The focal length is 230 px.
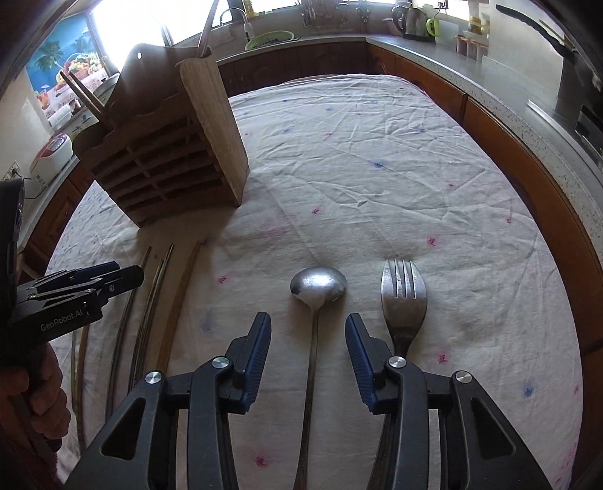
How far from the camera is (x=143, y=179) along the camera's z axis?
6.59 inches

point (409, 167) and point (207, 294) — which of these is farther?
point (409, 167)

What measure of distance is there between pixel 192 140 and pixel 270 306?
13.5cm

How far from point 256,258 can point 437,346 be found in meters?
0.137

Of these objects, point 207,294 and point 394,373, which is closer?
point 394,373

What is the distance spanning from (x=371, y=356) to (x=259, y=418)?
8.0 cm

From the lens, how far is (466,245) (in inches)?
5.66

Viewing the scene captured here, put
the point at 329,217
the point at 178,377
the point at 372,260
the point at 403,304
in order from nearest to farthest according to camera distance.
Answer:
1. the point at 178,377
2. the point at 403,304
3. the point at 372,260
4. the point at 329,217

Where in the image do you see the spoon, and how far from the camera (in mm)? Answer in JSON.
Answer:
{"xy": [319, 287], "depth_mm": 143}

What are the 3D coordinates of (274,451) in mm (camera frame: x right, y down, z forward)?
(-18, 110, 98)

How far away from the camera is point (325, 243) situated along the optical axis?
166 millimetres

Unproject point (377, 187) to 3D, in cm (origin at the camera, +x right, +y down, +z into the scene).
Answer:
(6.1, -6.2, 18.8)

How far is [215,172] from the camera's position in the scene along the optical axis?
6.79 inches

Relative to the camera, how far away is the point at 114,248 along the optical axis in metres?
0.211

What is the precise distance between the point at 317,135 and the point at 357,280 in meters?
0.190

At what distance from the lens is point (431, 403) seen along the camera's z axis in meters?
0.064

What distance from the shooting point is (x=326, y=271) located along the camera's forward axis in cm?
15.2

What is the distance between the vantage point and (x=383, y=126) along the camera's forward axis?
24.2 cm
